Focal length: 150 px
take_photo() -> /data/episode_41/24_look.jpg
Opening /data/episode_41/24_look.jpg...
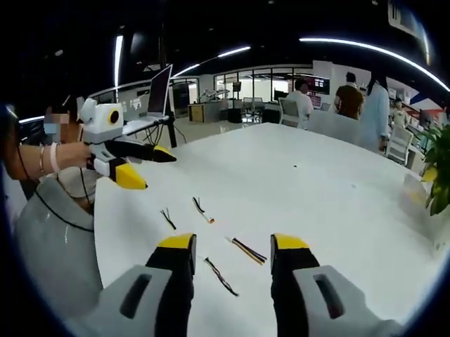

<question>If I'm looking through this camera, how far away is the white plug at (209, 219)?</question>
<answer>28.9 cm</answer>
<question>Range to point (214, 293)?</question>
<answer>15.4 cm</answer>
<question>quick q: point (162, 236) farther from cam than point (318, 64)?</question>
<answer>Nope</answer>
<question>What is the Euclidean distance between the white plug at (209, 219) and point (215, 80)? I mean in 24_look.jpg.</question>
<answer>687.6 cm</answer>
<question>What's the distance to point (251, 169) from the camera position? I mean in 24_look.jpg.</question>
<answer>46.9 cm</answer>
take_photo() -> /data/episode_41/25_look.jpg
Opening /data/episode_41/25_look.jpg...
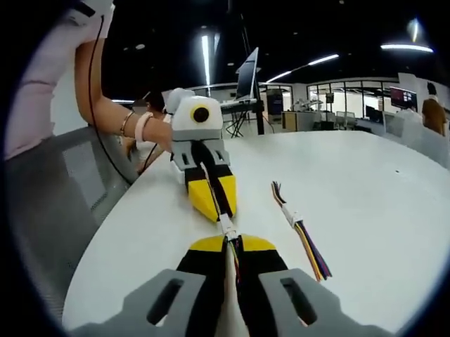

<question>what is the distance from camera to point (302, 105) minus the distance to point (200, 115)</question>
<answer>436.5 cm</answer>
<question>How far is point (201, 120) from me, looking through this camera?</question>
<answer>19.8 cm</answer>
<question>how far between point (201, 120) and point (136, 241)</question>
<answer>18.1 cm</answer>
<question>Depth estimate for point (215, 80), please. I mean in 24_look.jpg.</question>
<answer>570.9 cm</answer>
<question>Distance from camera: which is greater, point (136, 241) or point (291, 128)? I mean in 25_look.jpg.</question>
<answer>Point (291, 128)</answer>
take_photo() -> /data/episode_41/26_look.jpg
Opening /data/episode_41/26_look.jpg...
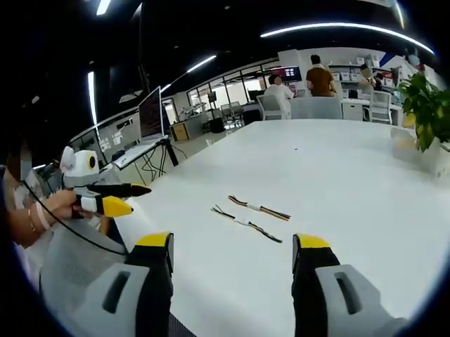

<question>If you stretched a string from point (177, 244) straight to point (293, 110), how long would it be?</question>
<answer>133.5 cm</answer>
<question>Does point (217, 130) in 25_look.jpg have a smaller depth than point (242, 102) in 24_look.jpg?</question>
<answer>Yep</answer>
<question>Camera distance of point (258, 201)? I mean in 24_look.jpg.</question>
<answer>33.3 cm</answer>
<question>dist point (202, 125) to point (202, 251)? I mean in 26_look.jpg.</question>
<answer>524.4 cm</answer>
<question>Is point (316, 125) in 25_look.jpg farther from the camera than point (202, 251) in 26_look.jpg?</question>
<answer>Yep</answer>
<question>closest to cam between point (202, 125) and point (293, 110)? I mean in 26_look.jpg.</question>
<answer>Point (293, 110)</answer>
